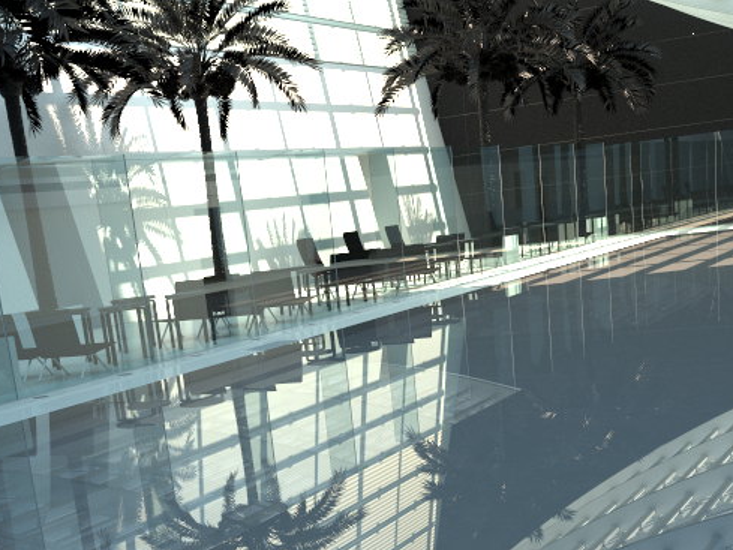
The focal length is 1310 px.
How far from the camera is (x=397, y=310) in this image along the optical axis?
22627mm

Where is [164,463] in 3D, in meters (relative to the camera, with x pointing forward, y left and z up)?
(9.92, 1.54, -1.39)

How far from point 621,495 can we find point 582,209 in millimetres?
29156

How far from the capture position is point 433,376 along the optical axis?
1337cm

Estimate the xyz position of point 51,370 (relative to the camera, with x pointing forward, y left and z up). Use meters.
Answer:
(15.65, 3.73, -1.09)

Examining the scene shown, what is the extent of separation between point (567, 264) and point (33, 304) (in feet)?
57.2

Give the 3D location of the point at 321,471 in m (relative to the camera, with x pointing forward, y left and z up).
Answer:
(8.92, 0.30, -1.31)

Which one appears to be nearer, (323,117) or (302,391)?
(302,391)

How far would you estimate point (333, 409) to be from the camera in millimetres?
11813

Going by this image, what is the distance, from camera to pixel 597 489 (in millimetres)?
7466

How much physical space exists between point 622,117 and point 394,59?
7281 mm

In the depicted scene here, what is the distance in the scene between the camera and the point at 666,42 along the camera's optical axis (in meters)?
42.5

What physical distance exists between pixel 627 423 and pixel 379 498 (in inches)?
96.9

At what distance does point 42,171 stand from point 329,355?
13.1 feet

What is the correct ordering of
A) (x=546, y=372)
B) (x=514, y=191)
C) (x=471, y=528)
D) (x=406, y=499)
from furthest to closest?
(x=514, y=191) > (x=546, y=372) > (x=406, y=499) > (x=471, y=528)

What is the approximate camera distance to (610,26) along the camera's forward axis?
40556 millimetres

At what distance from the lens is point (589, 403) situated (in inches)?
416

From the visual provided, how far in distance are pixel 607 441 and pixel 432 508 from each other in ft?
6.42

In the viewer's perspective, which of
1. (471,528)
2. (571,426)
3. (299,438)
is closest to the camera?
(471,528)

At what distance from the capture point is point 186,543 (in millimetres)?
7183

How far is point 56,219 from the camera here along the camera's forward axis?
16088 millimetres

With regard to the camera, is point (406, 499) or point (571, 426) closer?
point (406, 499)

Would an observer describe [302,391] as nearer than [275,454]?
No
